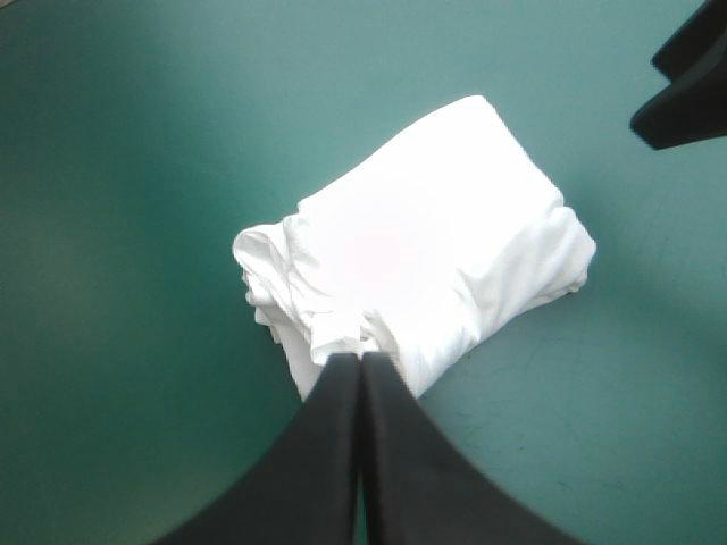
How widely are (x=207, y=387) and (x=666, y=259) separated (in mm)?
323

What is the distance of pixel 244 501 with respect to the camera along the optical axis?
67 millimetres

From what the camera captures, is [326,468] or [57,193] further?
[57,193]

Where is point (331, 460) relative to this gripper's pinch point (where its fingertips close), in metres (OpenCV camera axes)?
(-0.005, -0.002, -0.043)

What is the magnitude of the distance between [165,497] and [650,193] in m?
0.39

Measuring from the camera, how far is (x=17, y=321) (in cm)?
41.0

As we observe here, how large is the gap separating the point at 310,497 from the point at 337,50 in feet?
1.40

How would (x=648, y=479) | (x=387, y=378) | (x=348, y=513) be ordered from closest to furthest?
(x=348, y=513) → (x=387, y=378) → (x=648, y=479)

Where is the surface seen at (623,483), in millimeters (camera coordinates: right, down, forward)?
(162, 146, 348)

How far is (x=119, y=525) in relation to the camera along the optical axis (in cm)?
36.6

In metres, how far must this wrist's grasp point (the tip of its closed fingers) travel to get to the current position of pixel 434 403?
0.26

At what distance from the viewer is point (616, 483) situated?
0.35m

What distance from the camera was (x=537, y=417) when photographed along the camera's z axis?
0.36 metres

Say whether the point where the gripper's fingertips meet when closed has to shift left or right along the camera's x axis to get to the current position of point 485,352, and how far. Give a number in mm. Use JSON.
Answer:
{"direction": "right", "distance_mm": 83}

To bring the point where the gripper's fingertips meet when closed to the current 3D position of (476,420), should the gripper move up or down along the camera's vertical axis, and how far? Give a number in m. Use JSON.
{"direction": "down", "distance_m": 0.082}

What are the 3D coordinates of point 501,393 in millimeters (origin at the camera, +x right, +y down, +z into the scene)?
(93, 97, 368)

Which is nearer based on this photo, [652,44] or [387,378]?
[387,378]

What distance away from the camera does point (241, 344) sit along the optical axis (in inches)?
15.43

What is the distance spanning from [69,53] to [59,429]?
301 mm

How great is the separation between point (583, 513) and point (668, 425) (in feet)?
0.25

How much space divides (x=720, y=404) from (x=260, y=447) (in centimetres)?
29.4

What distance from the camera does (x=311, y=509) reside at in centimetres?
6.5

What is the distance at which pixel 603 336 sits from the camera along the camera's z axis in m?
0.37

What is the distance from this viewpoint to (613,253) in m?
0.39

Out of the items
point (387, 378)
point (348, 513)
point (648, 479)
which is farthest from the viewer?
point (648, 479)

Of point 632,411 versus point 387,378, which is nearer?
point 387,378

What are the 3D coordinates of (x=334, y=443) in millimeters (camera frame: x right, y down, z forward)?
(-4, 29, 81)
